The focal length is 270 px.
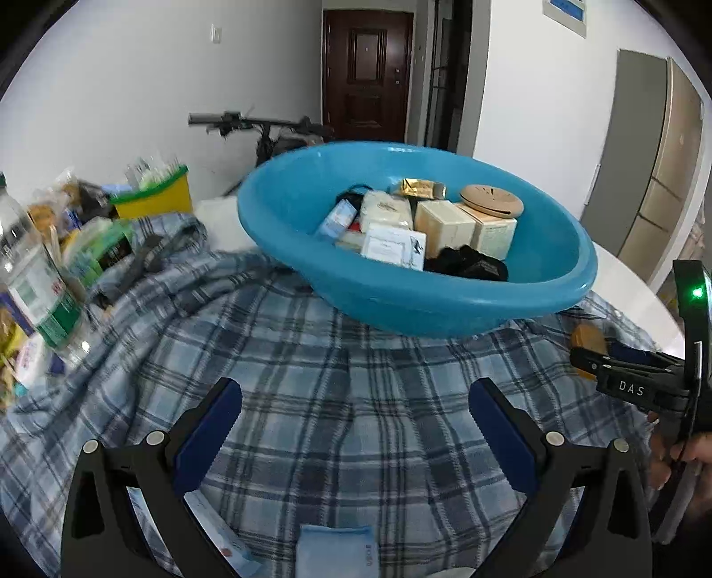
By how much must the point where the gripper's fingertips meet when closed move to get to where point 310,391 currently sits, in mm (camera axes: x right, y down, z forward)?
(-32, 32, 59)

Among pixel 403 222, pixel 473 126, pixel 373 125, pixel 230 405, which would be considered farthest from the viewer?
pixel 373 125

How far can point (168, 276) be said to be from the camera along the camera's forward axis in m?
0.209

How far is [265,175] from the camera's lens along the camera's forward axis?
236 mm

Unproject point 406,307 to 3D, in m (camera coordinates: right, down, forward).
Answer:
(0.023, 0.003, 0.122)

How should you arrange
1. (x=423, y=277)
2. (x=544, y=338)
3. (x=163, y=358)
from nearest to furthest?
1. (x=423, y=277)
2. (x=163, y=358)
3. (x=544, y=338)

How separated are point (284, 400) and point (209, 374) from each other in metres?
0.067

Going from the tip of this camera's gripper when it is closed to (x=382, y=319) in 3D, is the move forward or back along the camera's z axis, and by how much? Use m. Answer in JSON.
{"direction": "forward", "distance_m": 0.068}

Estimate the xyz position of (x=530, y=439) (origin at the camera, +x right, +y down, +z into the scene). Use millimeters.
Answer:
(52, 42, 62)

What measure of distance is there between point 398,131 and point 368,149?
3.878 metres

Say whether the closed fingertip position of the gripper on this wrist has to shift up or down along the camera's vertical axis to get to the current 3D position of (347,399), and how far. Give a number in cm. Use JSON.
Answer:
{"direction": "down", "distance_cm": 3.5}

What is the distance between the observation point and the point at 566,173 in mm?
1190

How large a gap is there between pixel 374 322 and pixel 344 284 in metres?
0.086

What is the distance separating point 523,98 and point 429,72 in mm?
1822

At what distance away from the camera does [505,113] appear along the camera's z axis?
40.96 inches

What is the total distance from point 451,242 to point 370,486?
0.737ft

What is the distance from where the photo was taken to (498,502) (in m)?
0.124

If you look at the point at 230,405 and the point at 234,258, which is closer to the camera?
the point at 230,405

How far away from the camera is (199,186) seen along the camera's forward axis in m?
0.915

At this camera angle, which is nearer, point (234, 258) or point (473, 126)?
point (234, 258)

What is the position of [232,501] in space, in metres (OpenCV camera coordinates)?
(-0.078, 0.128, 0.126)

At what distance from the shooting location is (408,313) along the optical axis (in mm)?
174

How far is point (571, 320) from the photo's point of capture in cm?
23.7

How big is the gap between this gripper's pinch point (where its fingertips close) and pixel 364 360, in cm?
7.7

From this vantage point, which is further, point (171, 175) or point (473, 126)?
point (473, 126)

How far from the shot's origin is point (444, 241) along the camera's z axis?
9.93 inches

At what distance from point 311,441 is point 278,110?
7.283 feet
